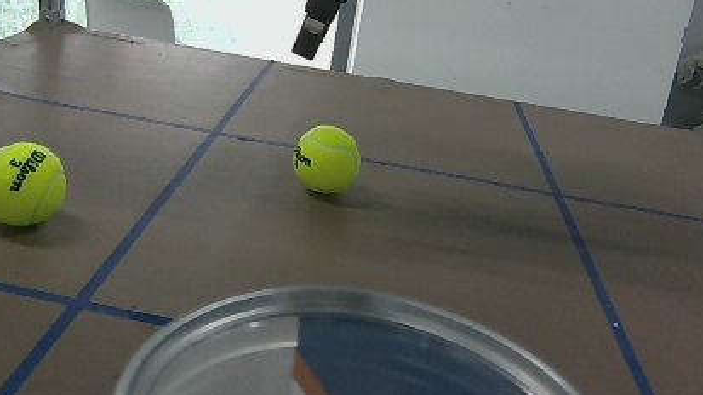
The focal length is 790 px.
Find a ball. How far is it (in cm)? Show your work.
Pixel: (19, 181)
Edges: (22, 142), (22, 225)
Apparent size = 225 - 142 = 83 px
Actual size: about 6.7 cm
Depth = focal length * actual size / apparent size = 790 * 6.7 / 83 = 63.8 cm
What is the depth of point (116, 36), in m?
1.32
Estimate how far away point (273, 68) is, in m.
1.25
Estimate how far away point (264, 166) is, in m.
0.85
